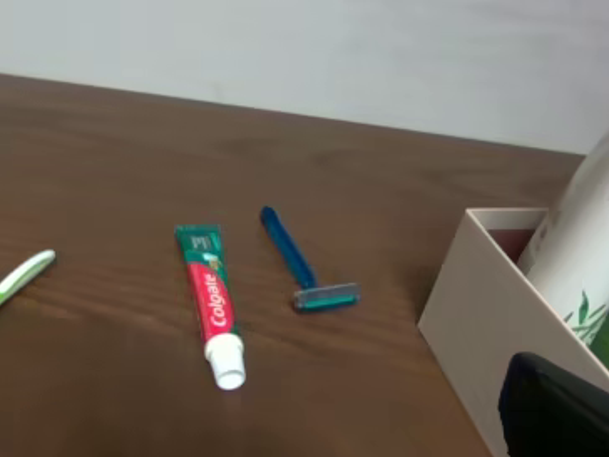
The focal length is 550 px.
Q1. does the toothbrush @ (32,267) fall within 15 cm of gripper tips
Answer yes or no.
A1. No.

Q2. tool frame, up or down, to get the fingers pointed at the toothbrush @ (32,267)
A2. down

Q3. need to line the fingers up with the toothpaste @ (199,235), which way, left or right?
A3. left

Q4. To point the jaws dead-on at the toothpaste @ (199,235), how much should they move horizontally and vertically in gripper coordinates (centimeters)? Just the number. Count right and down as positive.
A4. [-2.4, 12.8]

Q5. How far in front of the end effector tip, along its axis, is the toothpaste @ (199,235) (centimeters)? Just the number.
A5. 26.8

